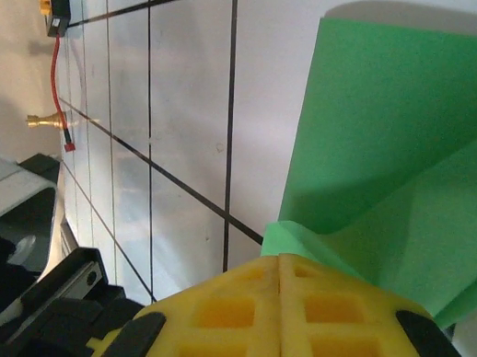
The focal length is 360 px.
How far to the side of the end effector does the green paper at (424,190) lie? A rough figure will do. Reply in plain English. Seen from the wrist camera, the green paper at (424,190) is offset from the fingertips by 3 cm right.
